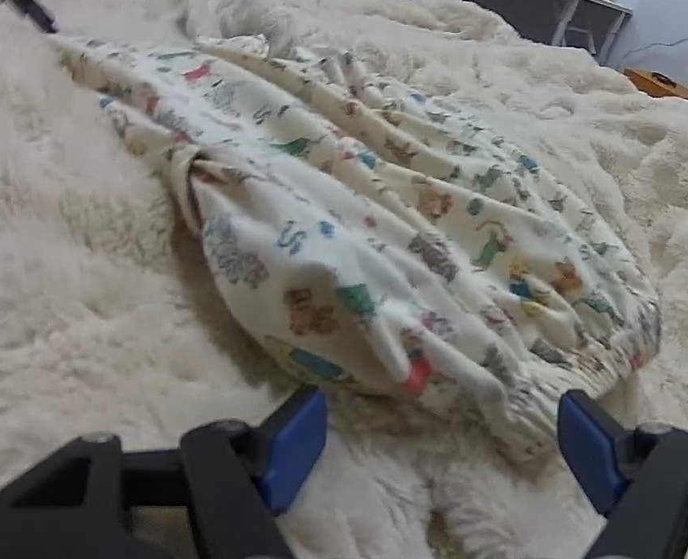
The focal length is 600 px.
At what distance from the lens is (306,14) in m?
0.89

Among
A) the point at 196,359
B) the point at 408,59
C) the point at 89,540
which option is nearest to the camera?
the point at 89,540

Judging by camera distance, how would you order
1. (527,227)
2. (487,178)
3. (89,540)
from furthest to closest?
1. (487,178)
2. (527,227)
3. (89,540)

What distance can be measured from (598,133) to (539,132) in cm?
9.6

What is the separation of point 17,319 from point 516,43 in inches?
56.96

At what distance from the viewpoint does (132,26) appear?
87.4cm

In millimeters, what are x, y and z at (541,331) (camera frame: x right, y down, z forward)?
(84, 23, 248)

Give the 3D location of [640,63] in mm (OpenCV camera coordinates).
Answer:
(1088, -815, 1940)

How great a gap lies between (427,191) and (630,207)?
1.173 ft

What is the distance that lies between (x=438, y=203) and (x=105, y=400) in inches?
7.22

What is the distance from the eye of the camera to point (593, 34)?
1.97 m

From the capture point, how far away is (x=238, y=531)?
6.9 centimetres

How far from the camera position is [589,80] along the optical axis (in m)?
1.18

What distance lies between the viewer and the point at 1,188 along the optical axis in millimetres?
164

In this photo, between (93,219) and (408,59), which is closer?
(93,219)

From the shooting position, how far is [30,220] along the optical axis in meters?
0.16

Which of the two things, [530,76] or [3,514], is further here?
[530,76]

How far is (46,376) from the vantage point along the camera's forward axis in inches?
5.23

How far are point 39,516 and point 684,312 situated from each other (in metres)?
0.46

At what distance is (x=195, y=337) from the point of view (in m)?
0.17

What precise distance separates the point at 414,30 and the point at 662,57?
121.3cm

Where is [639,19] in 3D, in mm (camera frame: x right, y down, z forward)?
(1083, -987, 1909)
